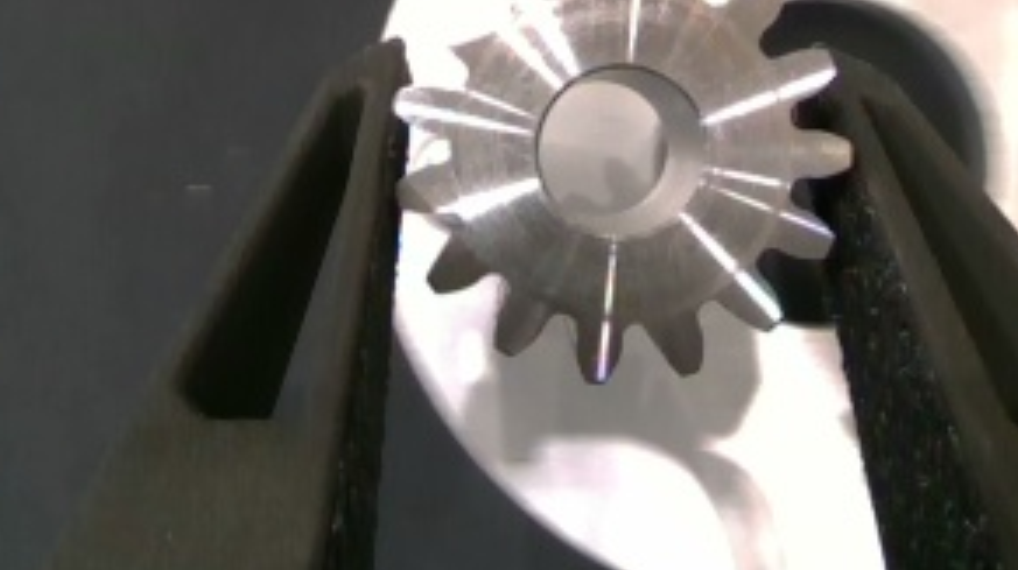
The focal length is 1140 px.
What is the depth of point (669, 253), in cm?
10.4
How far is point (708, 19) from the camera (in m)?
0.104
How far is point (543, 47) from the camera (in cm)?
10.5
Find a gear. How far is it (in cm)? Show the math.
Position in the image: (613, 183)
Edge pixels: (469, 43), (757, 252)
Size in the image = sqrt((757 - 469)^2 + (252 - 43)^2) = 356 px
Actual size: about 3.3 cm
Distance from the camera = focal length * actual size / size in the image = 1140 * 3.3 / 356 = 10.6 cm
